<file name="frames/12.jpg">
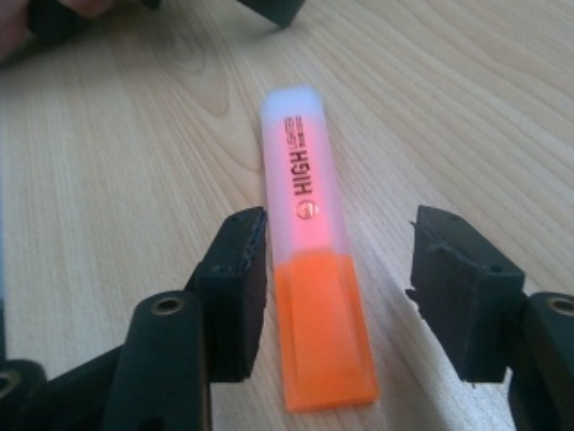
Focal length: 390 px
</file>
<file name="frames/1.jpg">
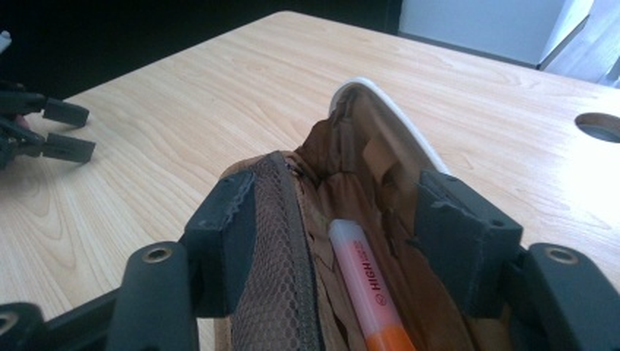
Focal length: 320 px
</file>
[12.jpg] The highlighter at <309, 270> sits 113 millimeters from the camera.
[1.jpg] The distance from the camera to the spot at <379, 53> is 460 millimeters.
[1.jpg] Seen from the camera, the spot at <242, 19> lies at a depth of 730 millimeters.
